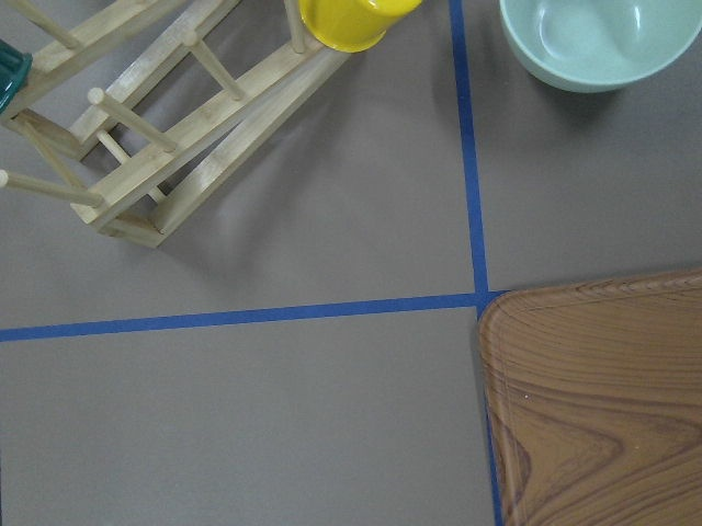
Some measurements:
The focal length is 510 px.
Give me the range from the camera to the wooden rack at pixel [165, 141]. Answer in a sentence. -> In this image, the depth of the wooden rack at pixel [165, 141] is roughly 31.8 cm.
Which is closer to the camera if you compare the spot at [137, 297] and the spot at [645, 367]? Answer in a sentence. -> Of the spot at [137, 297] and the spot at [645, 367], the lower depth value goes to the spot at [645, 367].
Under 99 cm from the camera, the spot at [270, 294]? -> yes
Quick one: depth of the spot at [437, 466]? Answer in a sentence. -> From the viewpoint of this photo, the spot at [437, 466] is 37.7 cm away.
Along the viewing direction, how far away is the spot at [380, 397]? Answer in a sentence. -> The depth of the spot at [380, 397] is 38.5 cm.
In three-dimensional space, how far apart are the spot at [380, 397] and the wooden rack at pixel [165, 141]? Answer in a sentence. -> A straight line from the spot at [380, 397] to the wooden rack at pixel [165, 141] would be 23.3 cm long.
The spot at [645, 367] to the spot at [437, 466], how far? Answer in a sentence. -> Between the spot at [645, 367] and the spot at [437, 466], the distance is 16.2 cm.
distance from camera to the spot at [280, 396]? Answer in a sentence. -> The range from the camera to the spot at [280, 396] is 39.3 cm.
